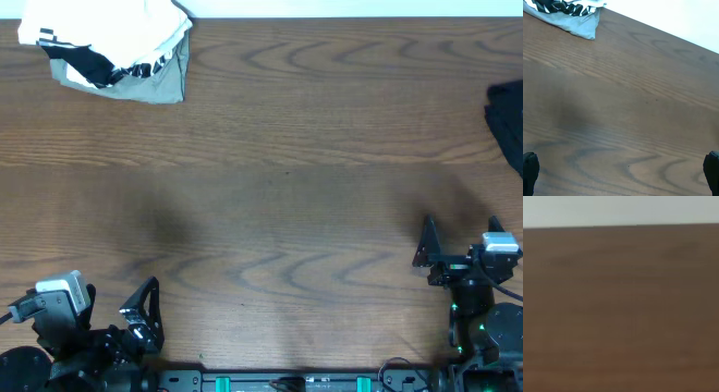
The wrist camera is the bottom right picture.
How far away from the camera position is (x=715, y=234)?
56.1 centimetres

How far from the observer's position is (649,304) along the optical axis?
44.1 centimetres

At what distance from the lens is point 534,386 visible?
14.18 inches

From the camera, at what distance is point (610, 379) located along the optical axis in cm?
35.6

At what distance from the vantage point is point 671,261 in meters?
0.51

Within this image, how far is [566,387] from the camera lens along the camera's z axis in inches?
13.95

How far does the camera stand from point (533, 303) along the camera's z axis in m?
0.47

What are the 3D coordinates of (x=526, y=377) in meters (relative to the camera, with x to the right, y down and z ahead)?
(-0.075, 0.068, 0.369)

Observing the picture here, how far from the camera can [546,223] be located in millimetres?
626

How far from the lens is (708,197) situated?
573 mm
